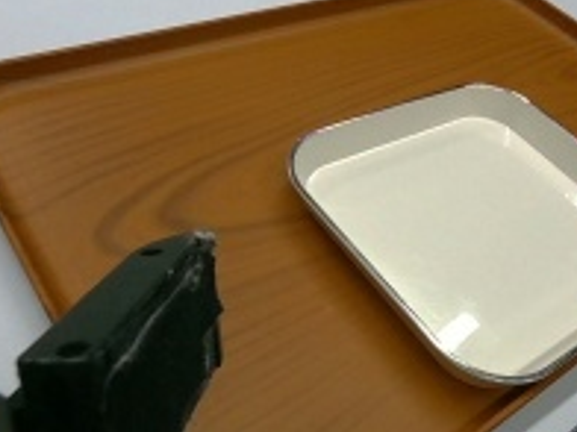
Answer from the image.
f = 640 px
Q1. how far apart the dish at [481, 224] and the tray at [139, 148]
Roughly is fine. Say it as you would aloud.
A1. one hundred sixty-four millimetres

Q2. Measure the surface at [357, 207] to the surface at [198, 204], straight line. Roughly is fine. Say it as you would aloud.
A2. seventy-one millimetres

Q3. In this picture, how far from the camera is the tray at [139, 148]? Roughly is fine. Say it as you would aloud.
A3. three hundred twelve millimetres

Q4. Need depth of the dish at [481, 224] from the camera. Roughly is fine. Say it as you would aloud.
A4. two hundred ninety-six millimetres

